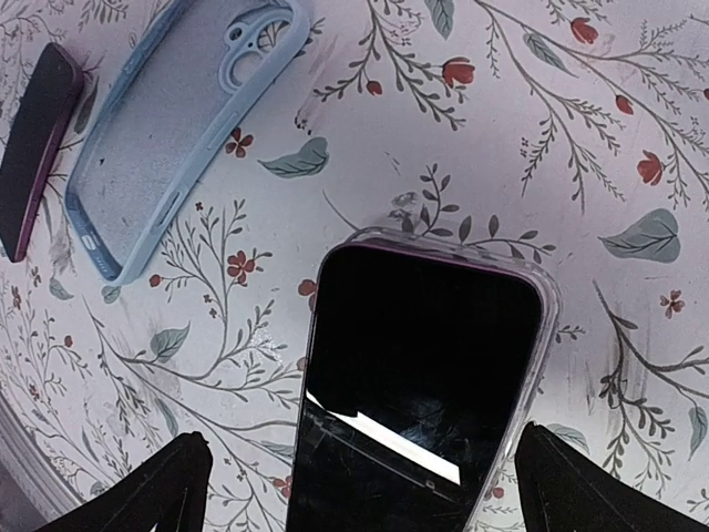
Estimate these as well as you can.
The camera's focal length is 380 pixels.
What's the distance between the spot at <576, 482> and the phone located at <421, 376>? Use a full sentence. The distance separating the spot at <576, 482> and the phone located at <421, 376> is roughly 2.2 inches.
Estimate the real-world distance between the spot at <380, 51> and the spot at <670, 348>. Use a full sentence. A string stretched from the spot at <380, 51> to the spot at <670, 348> would measure 6.1 inches.
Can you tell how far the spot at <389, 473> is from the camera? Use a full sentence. The z-distance from the camera to the spot at <389, 473> is 4.6 inches.
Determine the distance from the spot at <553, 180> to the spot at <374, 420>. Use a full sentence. Going straight from the spot at <553, 180> to the spot at <374, 420> covers 3.9 inches.
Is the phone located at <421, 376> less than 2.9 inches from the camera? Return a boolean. False
